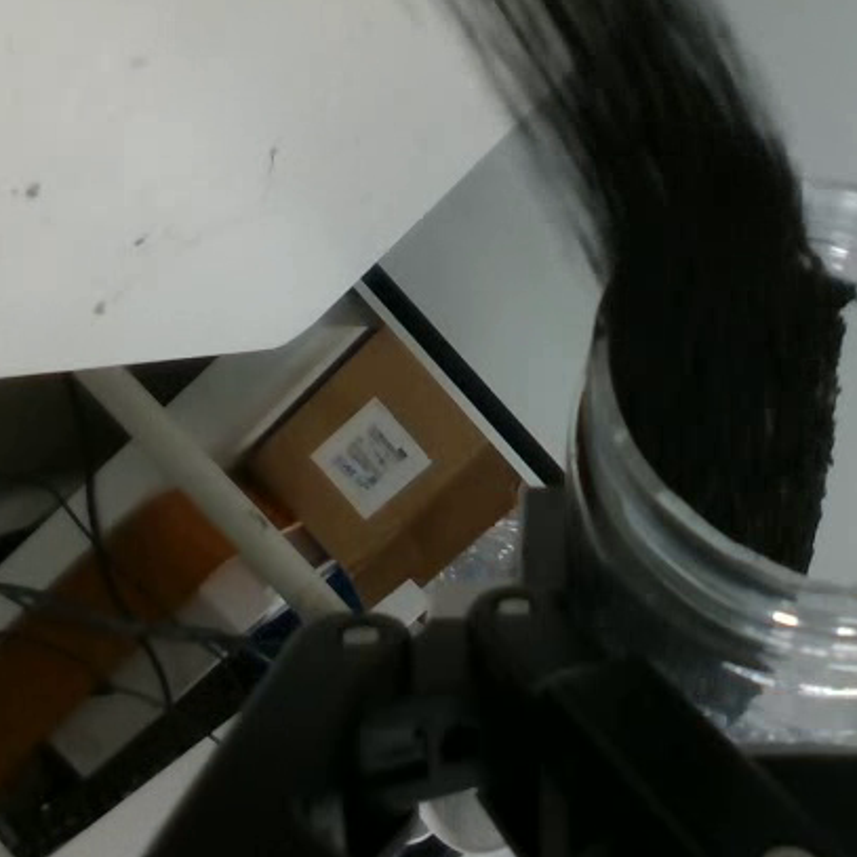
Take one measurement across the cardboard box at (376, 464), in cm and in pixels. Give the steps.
True size ≈ 23.4 cm
Edges: (315, 394), (455, 554)
Size in the image = √((455 - 315)² + (554 - 394)²) = 213 px
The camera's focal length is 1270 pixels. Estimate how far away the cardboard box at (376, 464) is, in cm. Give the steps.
Depth = focal length · true size / size in the image = 1270 · 23.4 / 213 = 139.5 cm
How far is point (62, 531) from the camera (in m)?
1.278
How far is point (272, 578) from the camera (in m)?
1.190
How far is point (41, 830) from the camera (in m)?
1.363
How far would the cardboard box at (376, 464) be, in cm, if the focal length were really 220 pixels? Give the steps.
Depth = focal length · true size / size in the image = 220 · 23.4 / 213 = 24.2 cm
